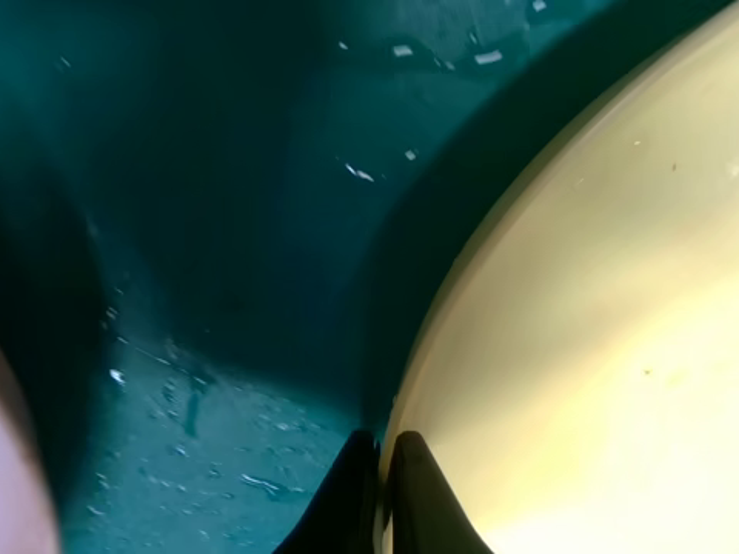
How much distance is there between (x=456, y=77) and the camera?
7.3 centimetres

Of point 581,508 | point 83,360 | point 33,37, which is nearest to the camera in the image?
point 33,37

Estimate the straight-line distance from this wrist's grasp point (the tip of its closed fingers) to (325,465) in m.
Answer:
0.01

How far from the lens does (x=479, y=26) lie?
0.07m

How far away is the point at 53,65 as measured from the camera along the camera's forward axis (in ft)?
0.22

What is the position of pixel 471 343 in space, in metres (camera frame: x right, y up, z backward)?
(0.020, -0.013, -0.095)

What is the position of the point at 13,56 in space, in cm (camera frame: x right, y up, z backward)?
(-4.6, 2.8, -6.5)

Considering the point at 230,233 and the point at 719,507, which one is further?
the point at 719,507

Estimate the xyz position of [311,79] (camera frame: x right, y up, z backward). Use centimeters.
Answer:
(-0.8, 2.8, -7.0)

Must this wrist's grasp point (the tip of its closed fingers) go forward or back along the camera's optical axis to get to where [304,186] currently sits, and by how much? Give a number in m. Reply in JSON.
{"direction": "back", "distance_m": 0.018}

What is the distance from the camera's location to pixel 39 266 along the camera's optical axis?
77 millimetres

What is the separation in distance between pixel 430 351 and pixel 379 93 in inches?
1.84

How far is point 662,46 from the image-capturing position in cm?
7.9

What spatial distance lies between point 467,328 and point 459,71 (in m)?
0.04

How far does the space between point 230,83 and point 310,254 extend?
0.091 feet

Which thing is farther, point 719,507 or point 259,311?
point 719,507

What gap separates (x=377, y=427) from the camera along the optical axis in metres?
0.10

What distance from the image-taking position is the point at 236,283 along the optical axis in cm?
8.2

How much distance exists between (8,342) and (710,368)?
139 millimetres

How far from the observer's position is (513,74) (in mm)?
74

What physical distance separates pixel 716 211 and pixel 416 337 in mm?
63

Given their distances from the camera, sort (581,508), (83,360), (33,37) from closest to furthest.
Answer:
(33,37), (83,360), (581,508)

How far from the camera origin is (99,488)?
0.10m

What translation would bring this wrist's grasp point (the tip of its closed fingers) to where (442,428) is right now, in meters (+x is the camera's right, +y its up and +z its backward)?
(0.013, 0.003, -0.006)

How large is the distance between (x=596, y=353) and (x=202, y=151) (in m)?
0.08

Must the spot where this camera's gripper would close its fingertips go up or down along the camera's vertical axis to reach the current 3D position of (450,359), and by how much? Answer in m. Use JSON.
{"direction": "up", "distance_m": 0.018}
